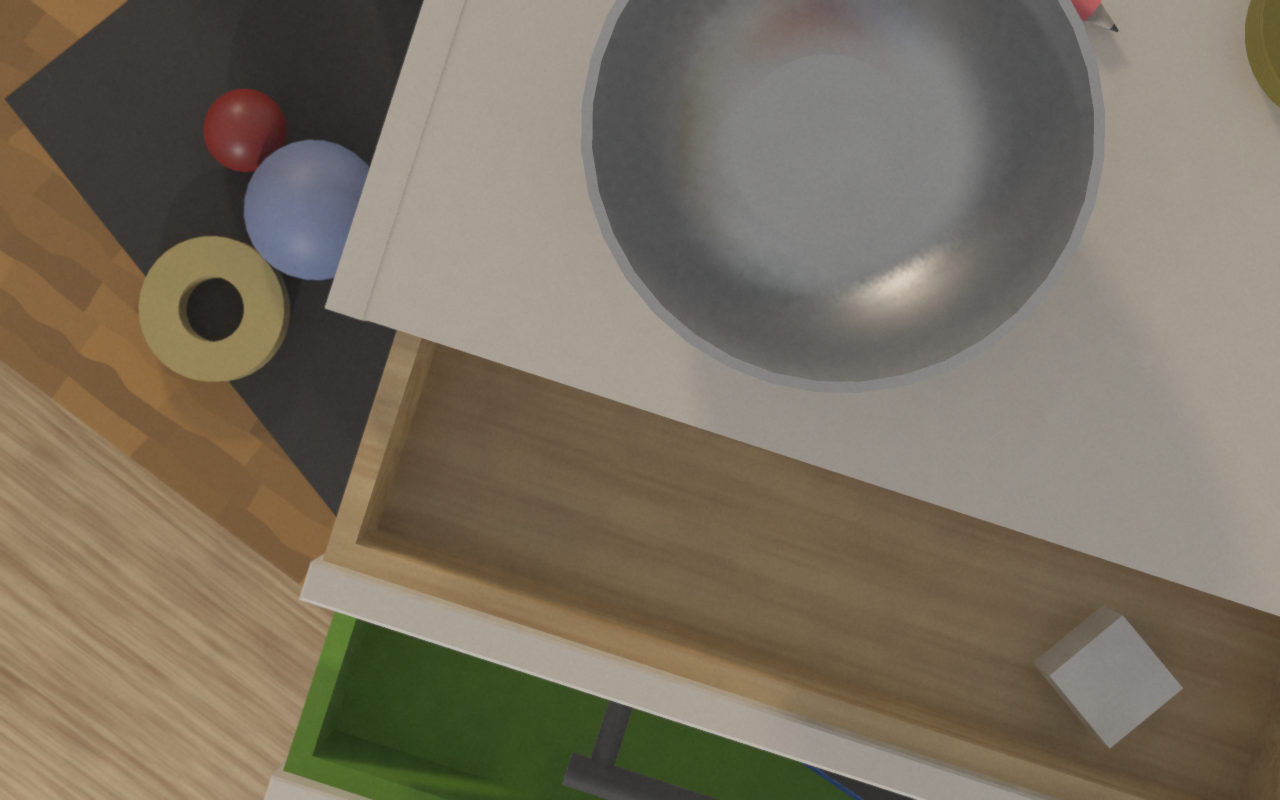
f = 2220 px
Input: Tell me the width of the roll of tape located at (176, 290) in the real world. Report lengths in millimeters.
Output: 73 millimeters
